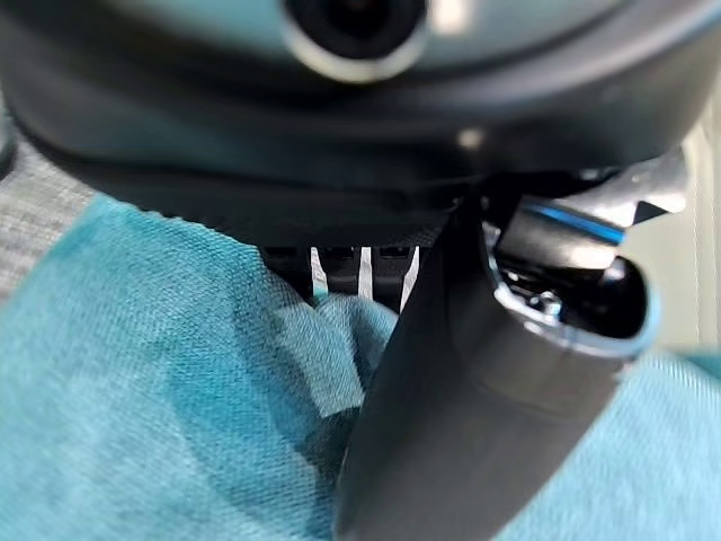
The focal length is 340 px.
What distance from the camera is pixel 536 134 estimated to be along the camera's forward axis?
0.054 meters

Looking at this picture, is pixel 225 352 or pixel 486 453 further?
pixel 225 352

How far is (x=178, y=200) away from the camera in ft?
0.229

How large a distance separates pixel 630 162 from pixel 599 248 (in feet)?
0.051

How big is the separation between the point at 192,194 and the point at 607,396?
0.294 ft

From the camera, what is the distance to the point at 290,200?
0.225 ft

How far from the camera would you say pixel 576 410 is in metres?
0.067

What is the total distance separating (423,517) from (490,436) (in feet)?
0.109

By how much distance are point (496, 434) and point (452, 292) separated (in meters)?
0.032

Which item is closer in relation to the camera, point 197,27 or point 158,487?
point 197,27

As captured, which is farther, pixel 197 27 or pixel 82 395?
pixel 82 395

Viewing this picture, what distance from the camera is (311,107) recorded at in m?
0.051

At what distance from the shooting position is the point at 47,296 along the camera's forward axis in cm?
12.2

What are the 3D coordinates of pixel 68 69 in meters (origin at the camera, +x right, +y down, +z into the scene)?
(-0.043, -0.030, 0.047)

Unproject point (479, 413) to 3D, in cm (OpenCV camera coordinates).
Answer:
(2.2, 2.8, 7.4)

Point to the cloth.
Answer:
(168,372)

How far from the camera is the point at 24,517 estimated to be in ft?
0.339

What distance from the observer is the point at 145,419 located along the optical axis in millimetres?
108
